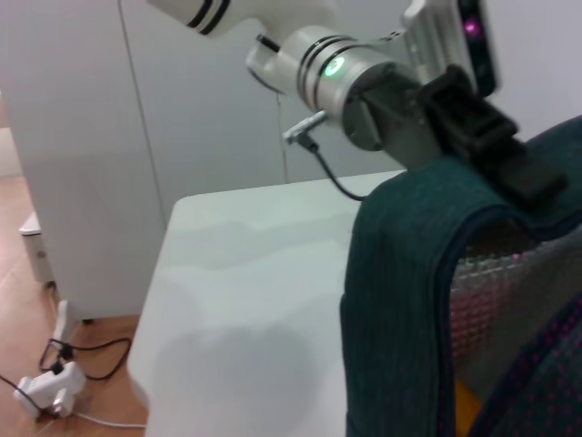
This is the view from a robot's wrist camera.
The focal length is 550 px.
Please determine how far apart pixel (163, 90) and the plug seen at (50, 387) are. No need to be exact. Tell me briefly. Answer: Approximately 0.9 m.
Please determine how far apart pixel (272, 113) and pixel (59, 269) are. No need to be exact. Tell me briefly. Answer: Approximately 0.9 m.
Please determine how far apart pixel (199, 216) and pixel (151, 313) are. No need to be exact. Tell me briefly. Answer: Approximately 0.2 m.
Please determine how far apart pixel (264, 115) and pixel (360, 172) are. No need to be exact. Tell me briefly. Answer: Approximately 0.3 m.
Which is closer: the plug seen at (50, 387), pixel (151, 313)? Tell me briefly. Answer: Pixel (151, 313) is in front.
How far back from the lens is pixel (163, 90)? No need to be exact. Tell me briefly. Answer: The camera is 1.5 m from pixel (163, 90).
